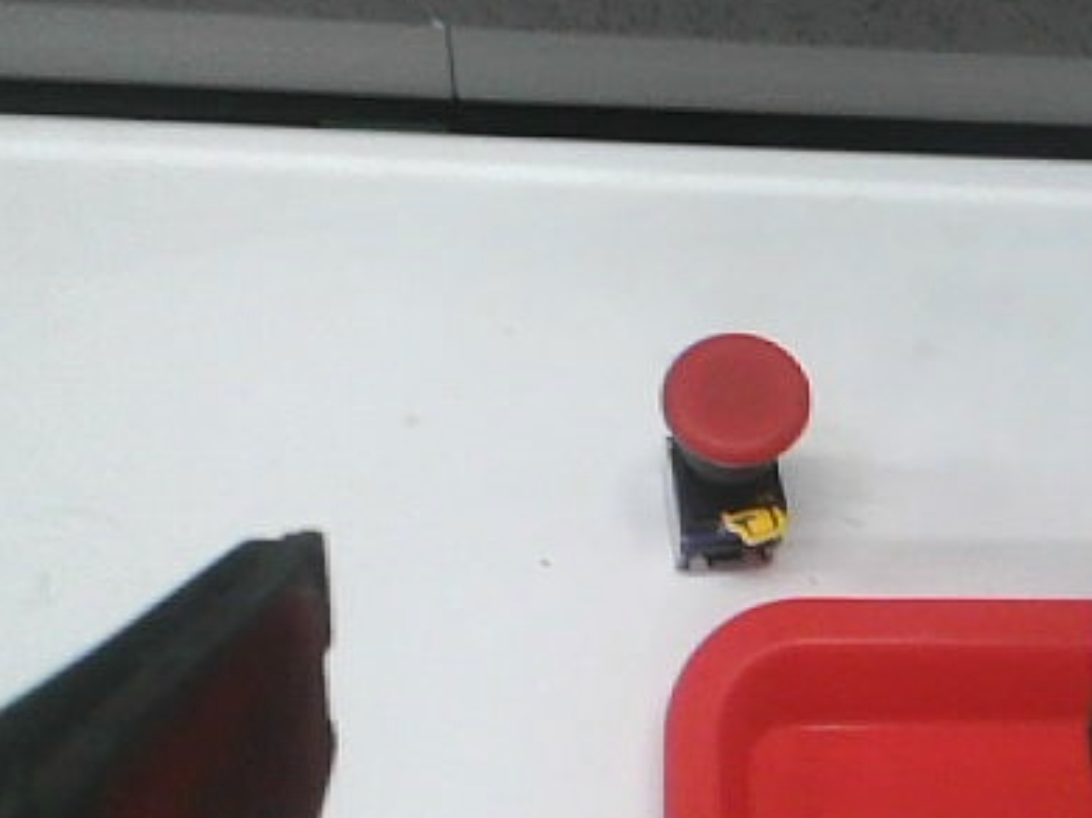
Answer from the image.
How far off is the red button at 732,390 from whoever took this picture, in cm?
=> 35.1 cm.
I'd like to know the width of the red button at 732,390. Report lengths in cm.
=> 3.7 cm.
